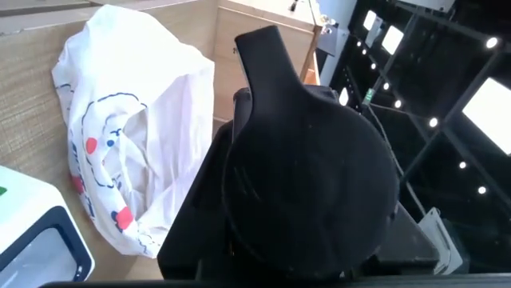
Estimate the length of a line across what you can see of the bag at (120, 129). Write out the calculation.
True span: about 21.9 cm
Edges: (84, 206), (167, 30)
Span in the image = sqrt((167 - 84)^2 + (206 - 30)^2) = 195 px
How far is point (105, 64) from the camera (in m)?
0.228
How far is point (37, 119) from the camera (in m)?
0.219
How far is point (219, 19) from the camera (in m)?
0.648
